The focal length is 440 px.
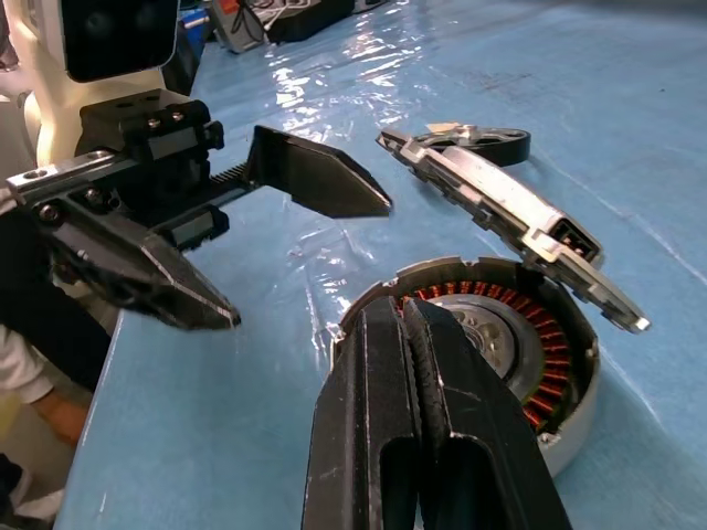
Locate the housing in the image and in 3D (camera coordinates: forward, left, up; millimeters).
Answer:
(504, 331), at (157, -56, -24)

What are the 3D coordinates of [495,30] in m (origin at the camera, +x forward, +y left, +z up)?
(0.580, -0.194, 0.311)

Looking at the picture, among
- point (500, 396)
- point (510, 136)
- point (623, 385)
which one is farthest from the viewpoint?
point (510, 136)

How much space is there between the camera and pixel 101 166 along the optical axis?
154mm

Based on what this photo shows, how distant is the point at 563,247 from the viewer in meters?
0.116

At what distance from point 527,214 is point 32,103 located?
19.1cm

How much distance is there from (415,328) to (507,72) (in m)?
0.460

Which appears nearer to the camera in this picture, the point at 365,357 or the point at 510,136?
the point at 365,357

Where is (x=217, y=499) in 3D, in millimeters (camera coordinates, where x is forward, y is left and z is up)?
(177, 54, -96)

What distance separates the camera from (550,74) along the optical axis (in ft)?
1.396

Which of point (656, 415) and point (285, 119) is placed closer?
point (656, 415)

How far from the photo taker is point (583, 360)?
14.4 cm

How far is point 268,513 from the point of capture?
16.6cm

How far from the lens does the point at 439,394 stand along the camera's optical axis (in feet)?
0.209

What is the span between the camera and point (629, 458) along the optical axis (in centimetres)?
14.8

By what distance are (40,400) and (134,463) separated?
96.8 cm

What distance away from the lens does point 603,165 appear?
11.31 inches

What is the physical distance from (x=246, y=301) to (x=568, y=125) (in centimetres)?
27.9
